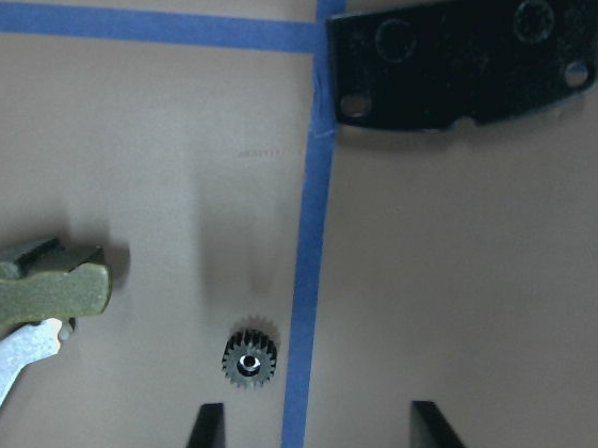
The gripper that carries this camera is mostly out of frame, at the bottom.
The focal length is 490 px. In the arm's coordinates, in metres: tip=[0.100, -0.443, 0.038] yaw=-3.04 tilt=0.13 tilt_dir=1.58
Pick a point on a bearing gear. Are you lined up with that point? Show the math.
Bearing gear: at (249, 356)
Spot straight below the gripper: (309, 358)
Offset right in the image: about -0.025 m
Offset up in the image: about 0.005 m
Image right, in the arm's axes = (cos(yaw), sin(yaw)) = (cos(-3.04), sin(-3.04)) = (-0.995, -0.101)
Image up, in the arm's axes = (-sin(yaw), cos(yaw)) = (0.101, -0.995)
Move = offset right * image right + offset up * image up = -0.025 * (-0.995, -0.101) + 0.005 * (0.101, -0.995) = (0.025, -0.002) m
Goal = tip + move = (0.100, -0.443) + (0.025, -0.002) = (0.125, -0.445) m
Length of the move = sqrt(0.025^2 + (-0.002)^2) = 0.025 m
Lined up (within 0.02 m)? 0.025 >= 0.02, so no
